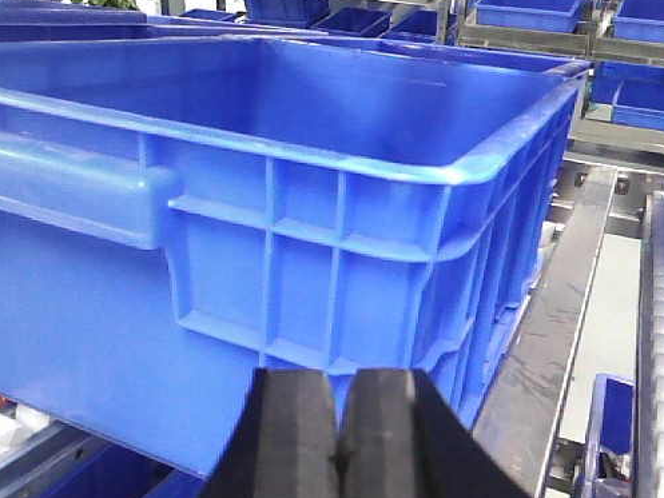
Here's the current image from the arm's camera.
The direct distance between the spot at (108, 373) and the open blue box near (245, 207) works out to 118 millimeters.
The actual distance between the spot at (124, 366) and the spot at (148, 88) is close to 289 millimeters.
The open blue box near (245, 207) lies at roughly 240 millimeters from the camera.
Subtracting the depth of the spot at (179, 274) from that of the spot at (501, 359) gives 149 millimeters.
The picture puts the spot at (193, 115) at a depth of 582 millimeters.
